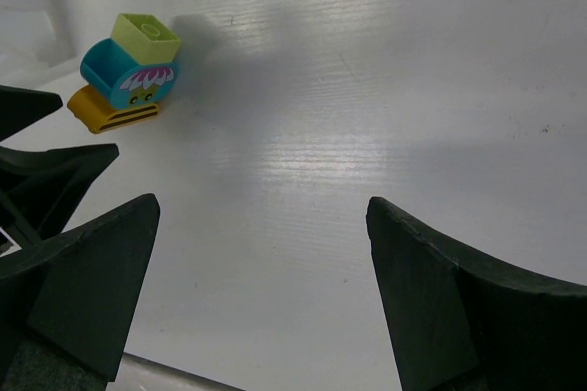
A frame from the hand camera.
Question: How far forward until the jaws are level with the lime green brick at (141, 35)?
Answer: 13.8 centimetres forward.

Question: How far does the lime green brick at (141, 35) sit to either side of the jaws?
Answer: Approximately 8.1 centimetres to the left.

